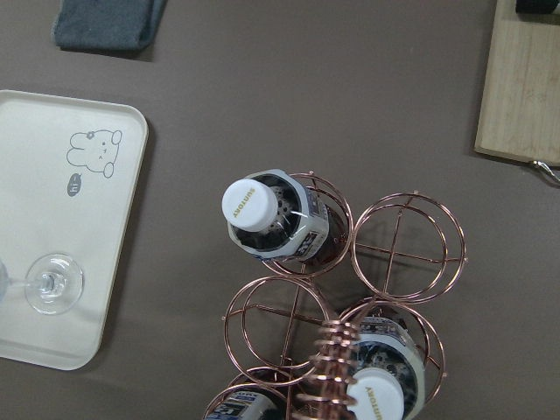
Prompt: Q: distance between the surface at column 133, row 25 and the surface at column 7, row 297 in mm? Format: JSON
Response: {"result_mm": 357}

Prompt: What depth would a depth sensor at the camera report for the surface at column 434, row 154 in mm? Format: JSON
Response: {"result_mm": 463}

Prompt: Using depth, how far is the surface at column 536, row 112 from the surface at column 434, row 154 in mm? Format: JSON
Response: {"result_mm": 118}

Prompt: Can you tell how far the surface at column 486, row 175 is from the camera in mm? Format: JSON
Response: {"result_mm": 454}

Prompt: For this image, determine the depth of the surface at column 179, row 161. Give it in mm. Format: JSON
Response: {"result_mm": 482}

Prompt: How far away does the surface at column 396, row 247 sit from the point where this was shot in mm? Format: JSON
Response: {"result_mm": 448}

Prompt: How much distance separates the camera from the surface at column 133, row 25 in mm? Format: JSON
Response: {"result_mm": 505}

